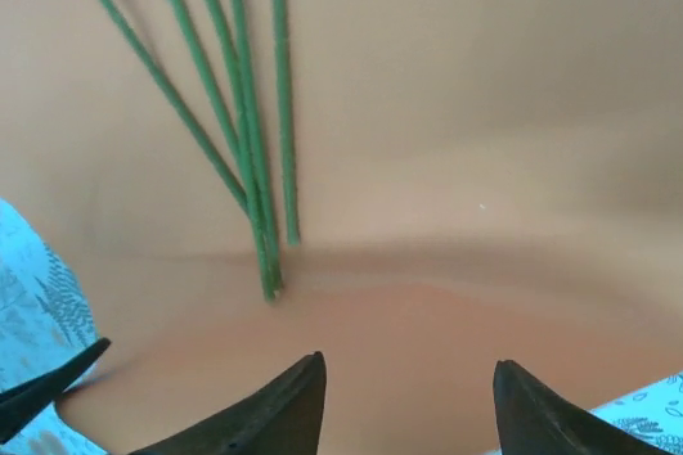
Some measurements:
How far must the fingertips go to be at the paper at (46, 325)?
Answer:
15.2 inches
